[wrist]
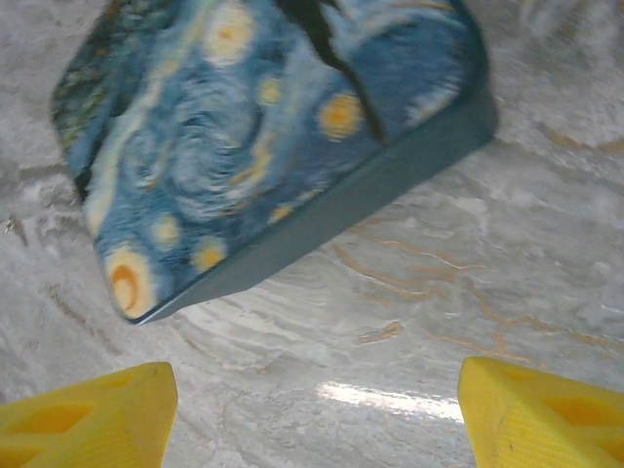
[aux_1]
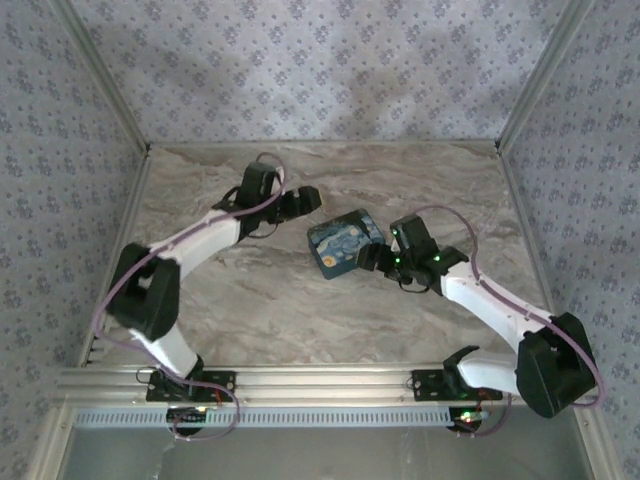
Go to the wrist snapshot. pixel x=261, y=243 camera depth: 129 millimetres
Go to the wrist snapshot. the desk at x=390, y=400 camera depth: 186 millimetres
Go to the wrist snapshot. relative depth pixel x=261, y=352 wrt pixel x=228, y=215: 93 millimetres
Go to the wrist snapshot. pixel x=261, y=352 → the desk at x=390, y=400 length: 80 millimetres
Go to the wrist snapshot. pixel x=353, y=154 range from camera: 107 millimetres
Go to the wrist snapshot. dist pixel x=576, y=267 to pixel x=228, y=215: 132 millimetres
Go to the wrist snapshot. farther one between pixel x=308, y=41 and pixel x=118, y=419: pixel x=308, y=41
